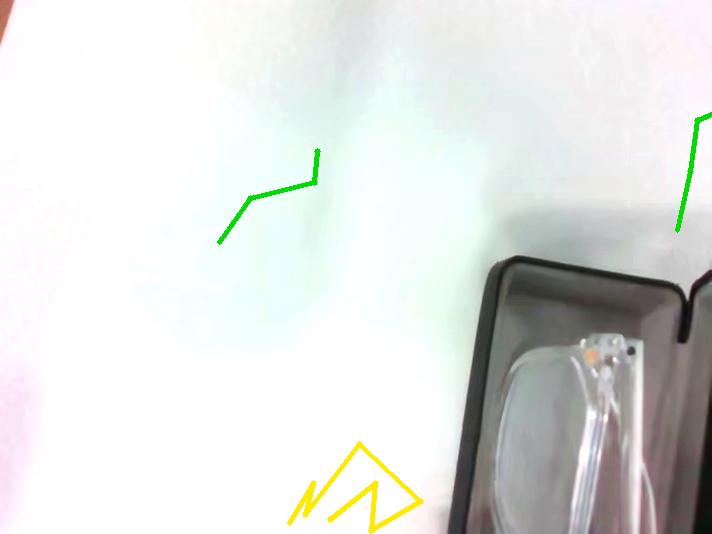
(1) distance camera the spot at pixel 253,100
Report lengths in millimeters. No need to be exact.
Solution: 245 mm
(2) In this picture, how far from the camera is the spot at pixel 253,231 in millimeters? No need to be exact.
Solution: 241 mm
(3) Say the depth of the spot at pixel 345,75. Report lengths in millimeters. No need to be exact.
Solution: 250 mm
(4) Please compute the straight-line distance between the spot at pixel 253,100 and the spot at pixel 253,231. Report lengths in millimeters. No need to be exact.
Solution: 47 mm
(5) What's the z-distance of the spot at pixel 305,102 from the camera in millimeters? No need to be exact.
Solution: 247 mm
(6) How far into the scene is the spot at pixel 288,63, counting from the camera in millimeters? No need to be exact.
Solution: 247 mm
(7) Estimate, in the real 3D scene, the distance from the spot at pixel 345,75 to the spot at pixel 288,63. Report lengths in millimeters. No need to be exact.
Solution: 21 mm
